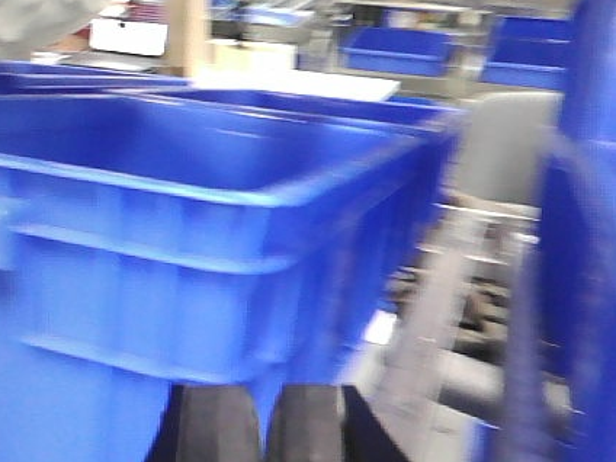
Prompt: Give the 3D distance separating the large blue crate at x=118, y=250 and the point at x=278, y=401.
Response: Around 7.0 inches

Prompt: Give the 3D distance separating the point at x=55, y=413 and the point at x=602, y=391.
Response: Around 9.1 inches

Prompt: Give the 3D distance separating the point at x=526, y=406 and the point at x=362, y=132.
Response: Around 10.5 inches

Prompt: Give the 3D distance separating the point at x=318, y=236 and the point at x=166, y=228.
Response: Around 3.9 inches

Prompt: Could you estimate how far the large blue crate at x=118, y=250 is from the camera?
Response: Around 10.6 inches

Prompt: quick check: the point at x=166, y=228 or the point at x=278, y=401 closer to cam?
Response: The point at x=278, y=401

